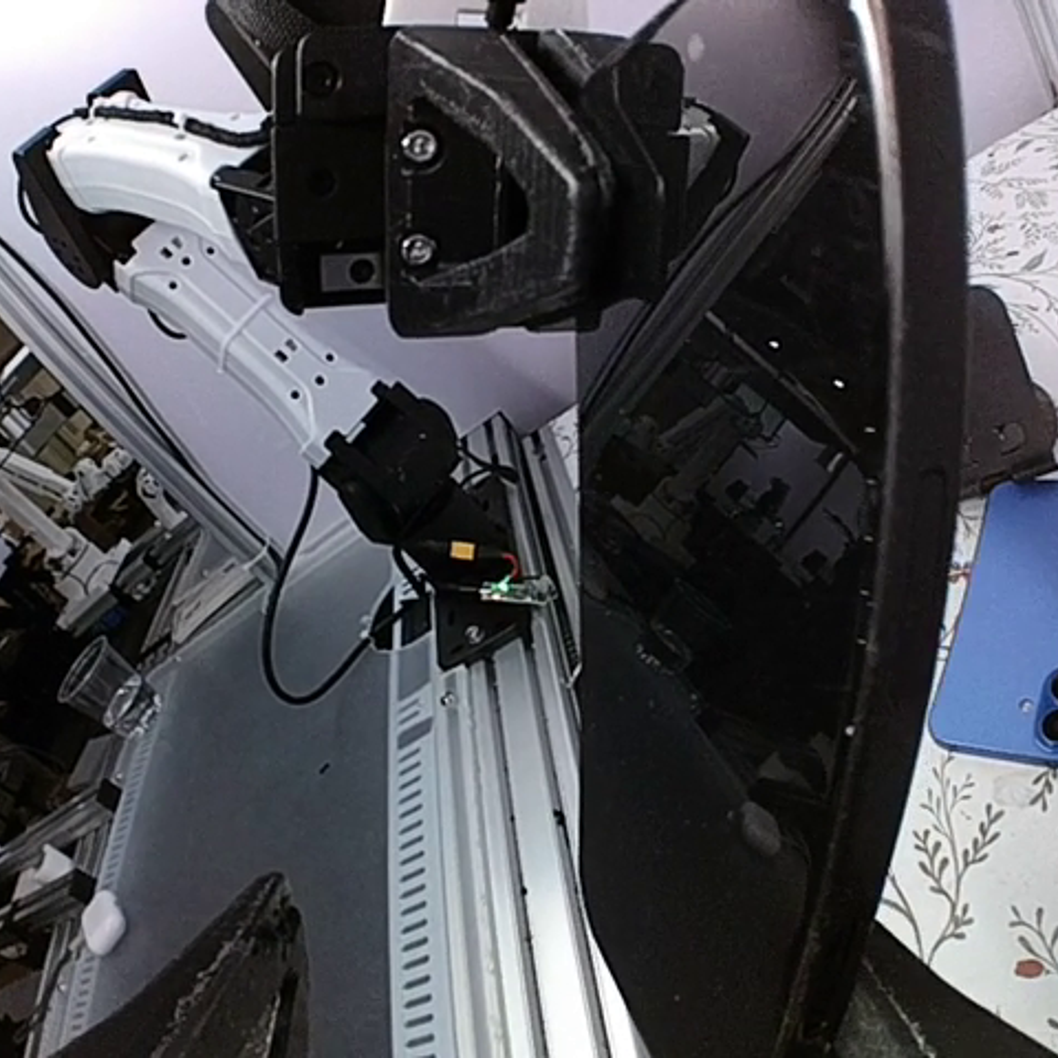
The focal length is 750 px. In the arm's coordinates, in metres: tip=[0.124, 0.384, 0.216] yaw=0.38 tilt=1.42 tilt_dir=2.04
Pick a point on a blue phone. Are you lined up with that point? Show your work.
Blue phone: at (1019, 688)
Going straight down, the gripper lands at: (619, 957)
Gap right in the picture: about 0.107 m
Gap up in the picture: about 0.121 m
Picture right, in the arm's axes = (cos(yaw), sin(yaw)) = (cos(0.38), sin(0.38)) = (0.929, 0.371)
Picture up, in the arm's axes = (-sin(yaw), cos(yaw)) = (-0.371, 0.929)
Move = gap right * picture right + gap up * picture up = 0.107 * (0.929, 0.371) + 0.121 * (-0.371, 0.929) = (0.055, 0.152) m
Target = tip + move = (0.124, 0.384) + (0.055, 0.152) = (0.179, 0.536) m
Distance to move = sqrt(0.055^2 + 0.152^2) = 0.162 m
Lined up (within 0.02 m)? 0.162 >= 0.02, so no
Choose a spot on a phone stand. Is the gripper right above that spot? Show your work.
Phone stand: at (1010, 419)
Going straight down, the gripper lands at: (619, 957)
Gap right in the picture: about 0.175 m
Gap up in the picture: about 0.238 m
Picture right, in the arm's axes = (cos(yaw), sin(yaw)) = (cos(0.38), sin(0.38)) = (0.929, 0.371)
Picture up, in the arm's axes = (-sin(yaw), cos(yaw)) = (-0.371, 0.929)
Move = gap right * picture right + gap up * picture up = 0.175 * (0.929, 0.371) + 0.238 * (-0.371, 0.929) = (0.074, 0.286) m
Target = tip + move = (0.124, 0.384) + (0.074, 0.286) = (0.198, 0.670) m
Distance to move = sqrt(0.074^2 + 0.286^2) = 0.295 m
Lined up (within 0.02 m)? 0.295 >= 0.02, so no
